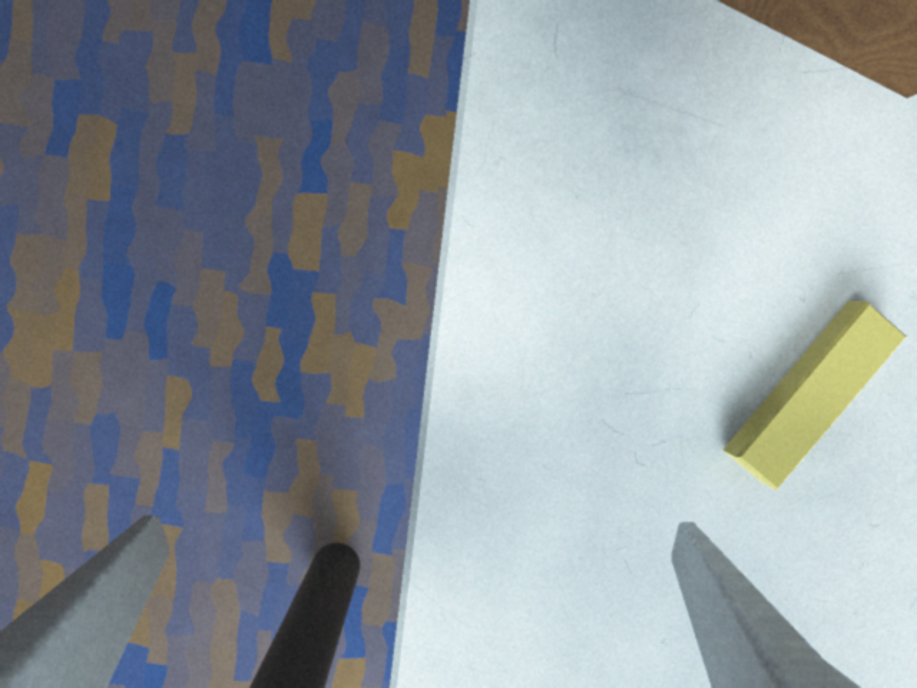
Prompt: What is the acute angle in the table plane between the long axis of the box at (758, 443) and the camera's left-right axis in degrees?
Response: 51 deg

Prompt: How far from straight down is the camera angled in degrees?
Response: 4 deg

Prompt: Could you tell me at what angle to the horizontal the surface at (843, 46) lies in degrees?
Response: 90 deg

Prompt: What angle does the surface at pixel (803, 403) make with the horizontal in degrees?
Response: 0 deg

